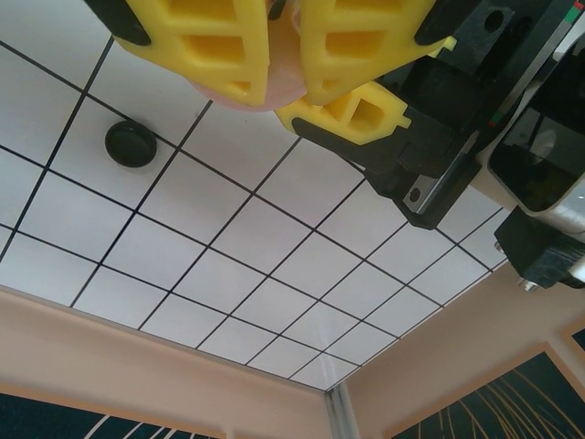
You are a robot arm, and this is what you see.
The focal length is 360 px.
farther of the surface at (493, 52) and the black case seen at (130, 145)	black case seen at (130, 145)
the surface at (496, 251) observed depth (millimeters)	555
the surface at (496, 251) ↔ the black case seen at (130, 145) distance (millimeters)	532
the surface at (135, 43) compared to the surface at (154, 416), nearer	surface at (135, 43)
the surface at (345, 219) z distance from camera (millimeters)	478
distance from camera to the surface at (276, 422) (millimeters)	650
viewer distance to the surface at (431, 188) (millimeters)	142
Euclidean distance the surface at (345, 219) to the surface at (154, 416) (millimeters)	393
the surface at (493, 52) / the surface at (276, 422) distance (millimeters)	690
